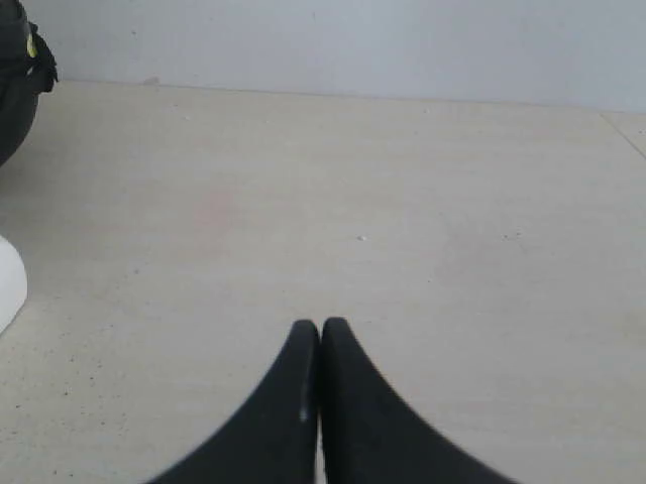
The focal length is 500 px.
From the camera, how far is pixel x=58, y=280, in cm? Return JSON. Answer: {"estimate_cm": 37.2}
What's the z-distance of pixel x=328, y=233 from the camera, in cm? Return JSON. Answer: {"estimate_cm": 43.4}
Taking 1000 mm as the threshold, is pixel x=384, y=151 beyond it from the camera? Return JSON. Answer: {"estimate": false}
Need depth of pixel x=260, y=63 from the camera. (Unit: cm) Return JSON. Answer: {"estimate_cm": 64.8}
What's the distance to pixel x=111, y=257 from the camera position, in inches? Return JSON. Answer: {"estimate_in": 15.6}
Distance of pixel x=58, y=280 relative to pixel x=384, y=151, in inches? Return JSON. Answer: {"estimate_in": 13.6}
